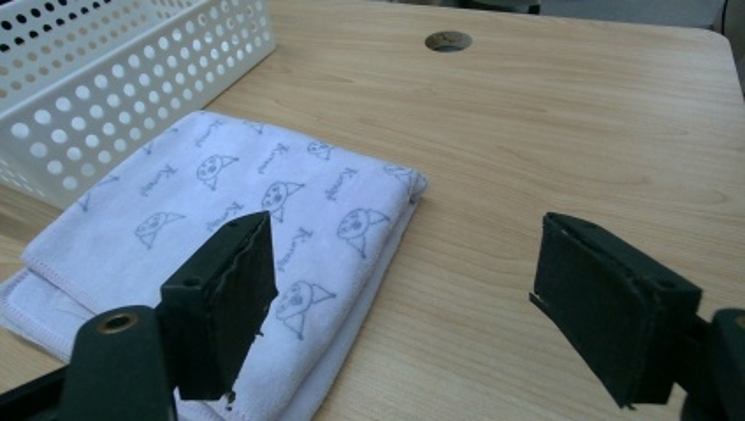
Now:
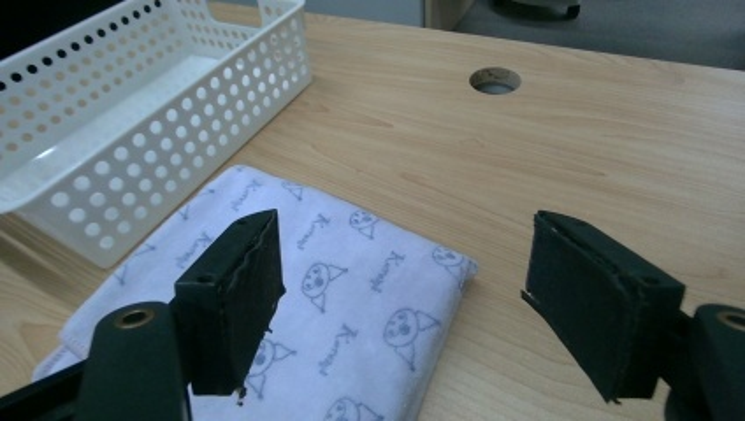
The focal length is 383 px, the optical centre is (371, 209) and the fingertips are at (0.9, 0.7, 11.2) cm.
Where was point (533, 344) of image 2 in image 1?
[478, 245]
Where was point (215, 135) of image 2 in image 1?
[179, 89]
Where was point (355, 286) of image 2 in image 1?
[312, 197]
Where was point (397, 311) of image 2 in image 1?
[350, 212]
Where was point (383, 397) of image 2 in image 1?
[336, 279]
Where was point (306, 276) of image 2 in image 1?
[266, 195]
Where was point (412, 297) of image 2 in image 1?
[363, 200]
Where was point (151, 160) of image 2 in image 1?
[115, 104]
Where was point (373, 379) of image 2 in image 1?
[327, 267]
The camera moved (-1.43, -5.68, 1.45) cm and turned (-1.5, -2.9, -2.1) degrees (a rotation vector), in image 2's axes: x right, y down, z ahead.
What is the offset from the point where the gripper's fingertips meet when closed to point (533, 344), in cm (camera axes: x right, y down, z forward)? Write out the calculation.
Same point in image 1: (478, 245)
Lens distortion: small
Corrected for the turn = (478, 245) rotated by (1.5, 2.9, 2.1) degrees = (498, 240)
Shift in y = 240 − 344 = -104 px
Pixels from centre = 240 − 209 = 31 px
Depth = (focal length × move down − pixels from centre × move ahead) ÷ shift = (383 × (-5.68) − 31 × 1.45) ÷ (-104) = (-2175.44 − 44.95) ÷ (-104) = -2220.39 ÷ (-104) = 21.3 cm
Right of the camera = (x − centre x) × depth ÷ focal length = (533 − 371) × 21.3 ÷ 383 = 9.0 cm
Down from the camera = (y − centre y) × depth ÷ focal length = (344 − 209) × 21.3 ÷ 383 = 7.5 cm
Offset = (right, down, depth) − fingertips = (9.0, 7.5, 21.3) − (0.9, 0.7, 11.2) = (8.1, 6.8, 10.1) cm
Would closing now pinch that exact spot? no
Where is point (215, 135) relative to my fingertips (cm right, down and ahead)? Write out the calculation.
Same point in image 1: (179, 89)
Lens distortion: small
Corrected for the turn = (179, 89) rotated by (1.5, 2.9, 2.1) degrees = (206, 74)
Shift in y = 74 − 135 = -61 px
Pixels from centre = 74 − 209 = -135 px
Depth = (focal length × move down − pixels from centre × move ahead) ÷ shift = (383 × (-5.68) − (-135) × 1.45) ÷ (-61) = (-2175.44 − (-195.75)) ÷ (-61) = -1979.69 ÷ (-61) = 32.5 cm
Right of the camera ≈ -13.4 cm
Down from the camera ≈ -6.3 cm
Offset = (right, down, depth) − fingertips = (-13.4, -6.3, 32.5) − (0.9, 0.7, 11.2) = (-14.3, -7.0, 21.3) cm
Would closing now pinch that exact spot? no
